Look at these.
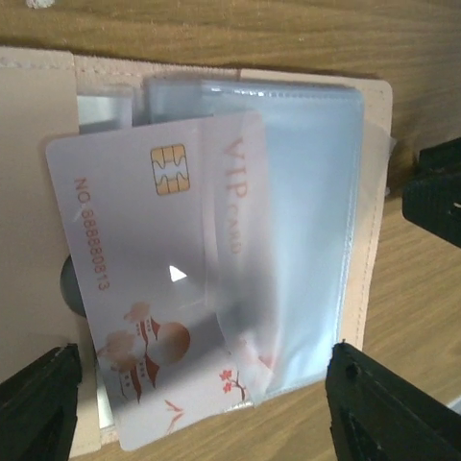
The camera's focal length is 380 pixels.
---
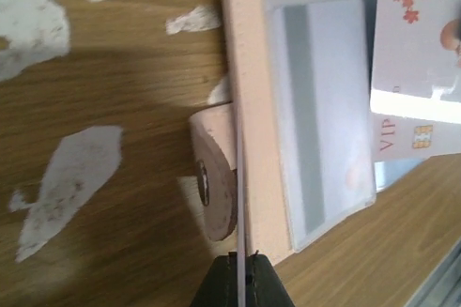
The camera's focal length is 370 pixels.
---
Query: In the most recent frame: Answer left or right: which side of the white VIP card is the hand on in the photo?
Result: left
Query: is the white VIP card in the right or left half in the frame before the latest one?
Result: left
